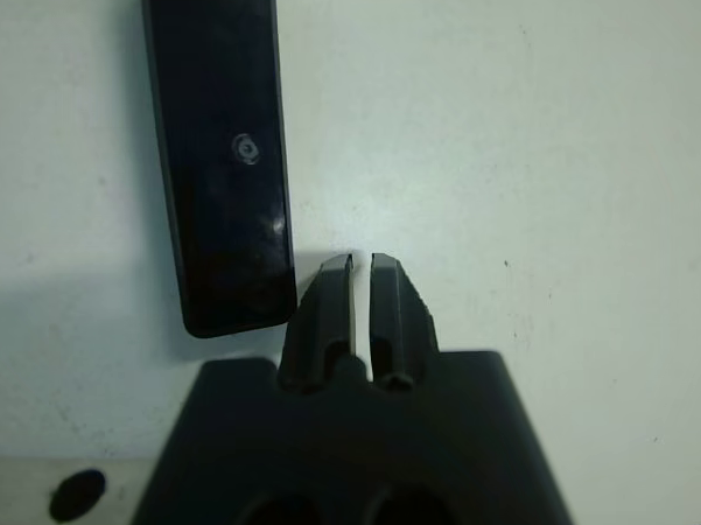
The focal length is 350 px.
**Question:** In this picture, how far from the camera is the spot at [453, 76] in centimeters? No need to be exact.
**Answer:** Roughly 13 centimeters

**Question:** In this picture, how far from the camera is the spot at [395, 47] in centimeters? No need to be exact.
**Answer:** Roughly 11 centimeters

**Question:** In this picture, how far from the camera is the spot at [151, 232] in centimeters? No need to be exact.
**Answer:** Roughly 9 centimeters

